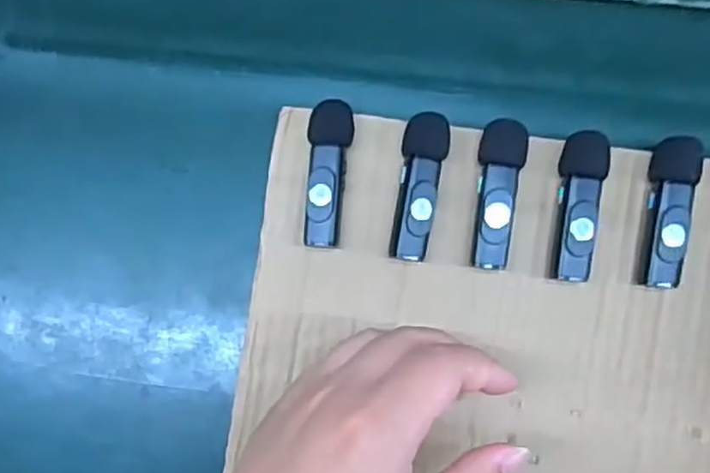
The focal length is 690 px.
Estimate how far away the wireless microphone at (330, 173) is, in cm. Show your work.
Opposite edges: (335, 99), (313, 247)
Physical size across the line of sight: about 6.8 cm
Apparent size = sqrt((335 - 313)^2 + (247 - 99)^2) = 150 px
Distance from the camera = focal length * physical size / apparent size = 690 * 6.8 / 150 = 31.3 cm
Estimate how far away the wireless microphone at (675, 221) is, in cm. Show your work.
Opposite edges: (681, 136), (653, 287)
Physical size across the line of sight: about 6.7 cm
Apparent size = sqrt((681 - 653)^2 + (287 - 136)^2) = 154 px
Distance from the camera = focal length * physical size / apparent size = 690 * 6.7 / 154 = 30.0 cm
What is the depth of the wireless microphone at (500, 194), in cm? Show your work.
Opposite edges: (509, 118), (480, 268)
Physical size across the line of sight: about 6.8 cm
Apparent size = sqrt((509 - 480)^2 + (268 - 118)^2) = 153 px
Distance from the camera = focal length * physical size / apparent size = 690 * 6.8 / 153 = 30.7 cm
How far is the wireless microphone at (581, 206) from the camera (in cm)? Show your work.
Opposite edges: (590, 130), (563, 281)
Physical size across the line of sight: about 6.8 cm
Apparent size = sqrt((590 - 563)^2 + (281 - 130)^2) = 153 px
Distance from the camera = focal length * physical size / apparent size = 690 * 6.8 / 153 = 30.7 cm
